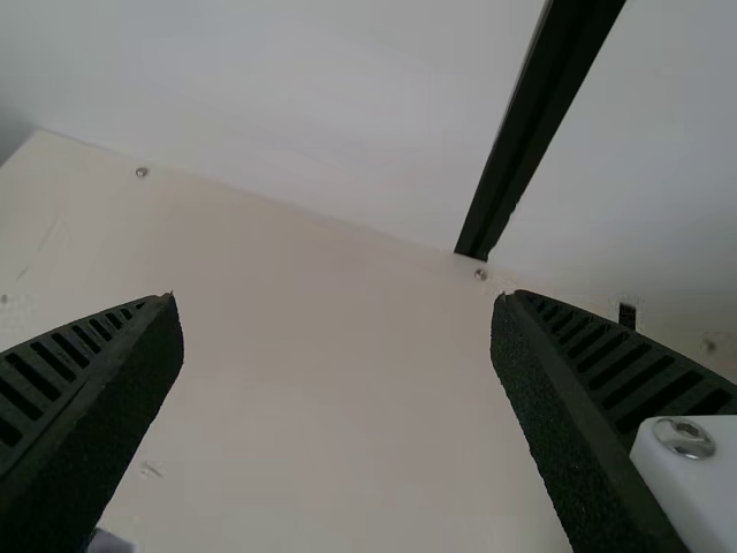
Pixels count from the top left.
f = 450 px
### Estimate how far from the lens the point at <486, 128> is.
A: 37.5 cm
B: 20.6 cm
A

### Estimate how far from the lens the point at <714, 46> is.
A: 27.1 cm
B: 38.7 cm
A

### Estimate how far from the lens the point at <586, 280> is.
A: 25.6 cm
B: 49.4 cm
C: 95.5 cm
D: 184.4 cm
B

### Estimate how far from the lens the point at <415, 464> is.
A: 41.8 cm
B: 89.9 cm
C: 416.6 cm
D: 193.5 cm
A

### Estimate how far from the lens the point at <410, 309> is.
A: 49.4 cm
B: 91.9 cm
A

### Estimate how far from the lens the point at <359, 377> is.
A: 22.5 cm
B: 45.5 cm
B

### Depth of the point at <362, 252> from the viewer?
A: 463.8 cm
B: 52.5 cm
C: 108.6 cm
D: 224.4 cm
B

